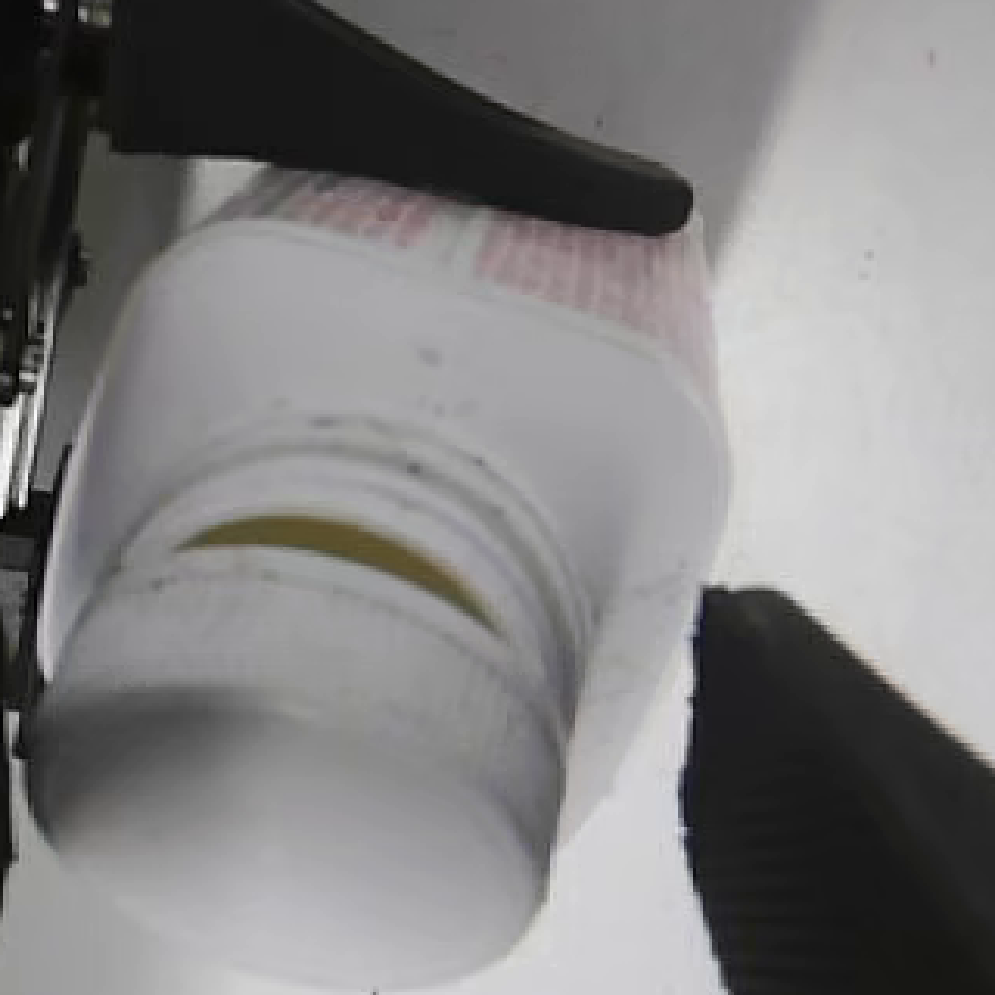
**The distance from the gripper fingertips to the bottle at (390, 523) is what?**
about 0.020 m

